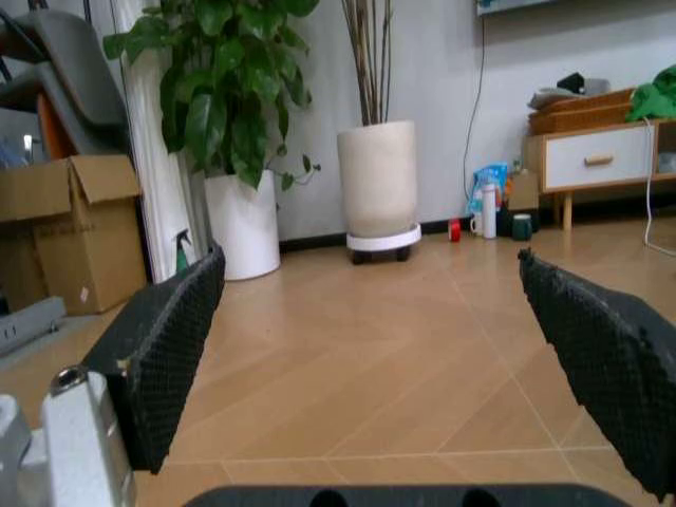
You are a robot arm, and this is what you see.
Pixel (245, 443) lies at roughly 69cm from the camera.
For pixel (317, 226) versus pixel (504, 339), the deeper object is pixel (317, 226).
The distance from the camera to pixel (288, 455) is 65cm.
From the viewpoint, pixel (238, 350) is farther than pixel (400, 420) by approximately 38cm.
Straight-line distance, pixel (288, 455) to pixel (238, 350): 47cm.
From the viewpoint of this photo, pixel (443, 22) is 193cm away.
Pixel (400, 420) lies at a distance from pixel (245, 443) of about 32cm.
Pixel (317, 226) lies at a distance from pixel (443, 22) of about 115cm.
